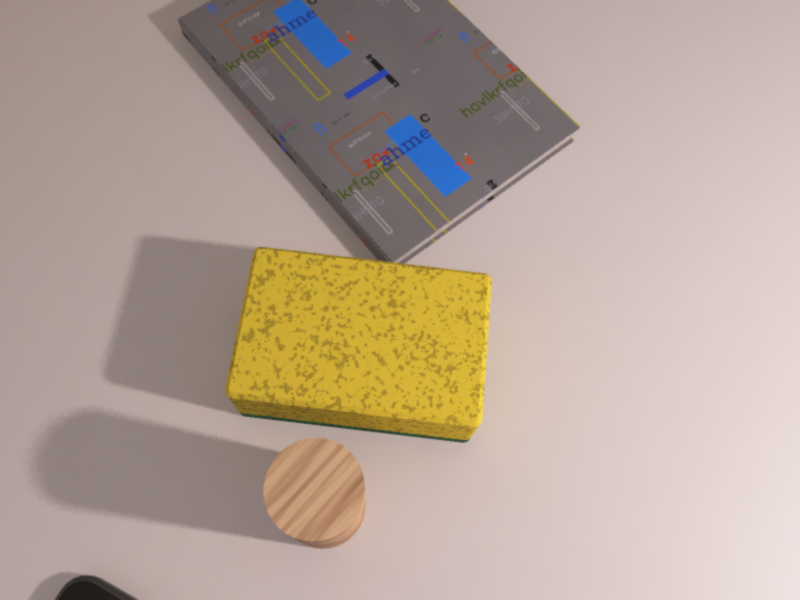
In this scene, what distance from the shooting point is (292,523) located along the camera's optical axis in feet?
0.830

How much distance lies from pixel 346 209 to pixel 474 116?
0.289ft

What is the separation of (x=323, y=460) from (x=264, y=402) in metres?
0.047

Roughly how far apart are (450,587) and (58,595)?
0.162m

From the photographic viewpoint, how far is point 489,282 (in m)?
0.317

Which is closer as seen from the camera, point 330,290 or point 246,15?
point 330,290

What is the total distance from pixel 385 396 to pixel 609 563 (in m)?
0.124

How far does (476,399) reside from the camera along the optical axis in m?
0.296

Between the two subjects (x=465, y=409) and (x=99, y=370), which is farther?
(x=99, y=370)

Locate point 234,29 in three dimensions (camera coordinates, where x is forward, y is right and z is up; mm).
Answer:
(394, -92, 150)

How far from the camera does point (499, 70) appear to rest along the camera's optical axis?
39.1cm

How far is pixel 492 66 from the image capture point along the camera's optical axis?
0.392 metres

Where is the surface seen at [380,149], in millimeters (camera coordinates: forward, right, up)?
(370, -10, 78)

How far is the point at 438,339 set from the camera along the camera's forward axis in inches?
12.03

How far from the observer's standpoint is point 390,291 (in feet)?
1.026

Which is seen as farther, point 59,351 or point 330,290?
point 59,351

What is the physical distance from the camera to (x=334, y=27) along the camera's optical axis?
398 millimetres
